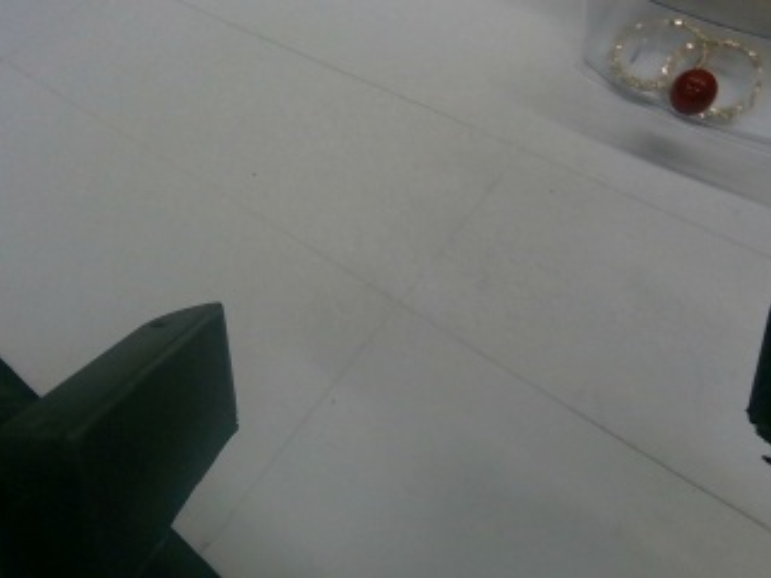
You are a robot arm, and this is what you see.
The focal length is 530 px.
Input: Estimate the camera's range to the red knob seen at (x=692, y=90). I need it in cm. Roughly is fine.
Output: 20 centimeters
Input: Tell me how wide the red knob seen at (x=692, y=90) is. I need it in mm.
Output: 16 millimeters
